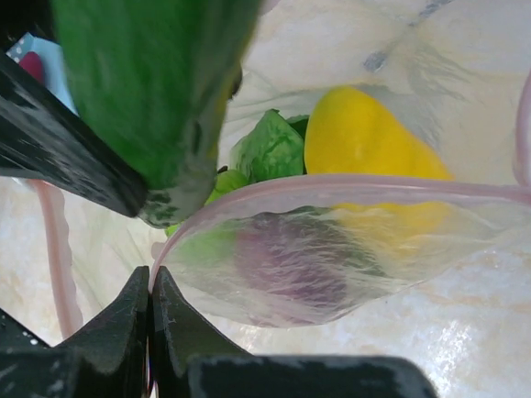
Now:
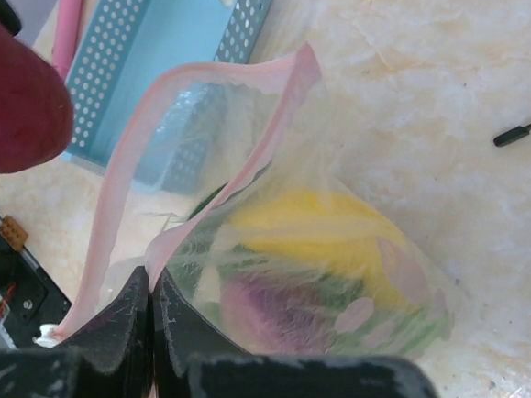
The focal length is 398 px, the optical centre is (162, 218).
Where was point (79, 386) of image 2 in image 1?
on the gripper
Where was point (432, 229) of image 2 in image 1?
hidden
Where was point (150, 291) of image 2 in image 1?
on the gripper
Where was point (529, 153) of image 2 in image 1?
[395, 73]
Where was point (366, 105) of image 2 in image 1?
[255, 59]
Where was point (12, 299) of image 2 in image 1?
out of view
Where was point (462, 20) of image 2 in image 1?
out of view
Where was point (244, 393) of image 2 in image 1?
on the gripper
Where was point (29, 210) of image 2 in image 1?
out of view
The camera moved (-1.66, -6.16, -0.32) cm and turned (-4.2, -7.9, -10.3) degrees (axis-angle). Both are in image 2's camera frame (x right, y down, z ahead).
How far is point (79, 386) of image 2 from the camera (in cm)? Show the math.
In image 1: it moves with the camera, so can't triangulate
Depth: about 3.5 cm
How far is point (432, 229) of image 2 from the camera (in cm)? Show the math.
In image 1: hidden, so can't triangulate
Depth: about 35.7 cm
